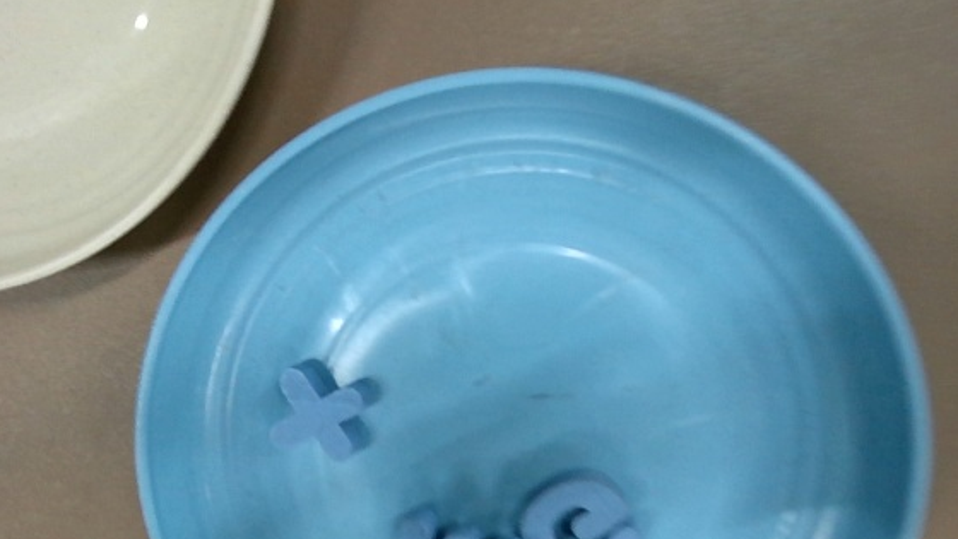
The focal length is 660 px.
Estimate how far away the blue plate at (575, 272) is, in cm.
16.4
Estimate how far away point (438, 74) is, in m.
0.175
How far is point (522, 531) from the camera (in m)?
0.192
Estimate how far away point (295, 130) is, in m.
0.180
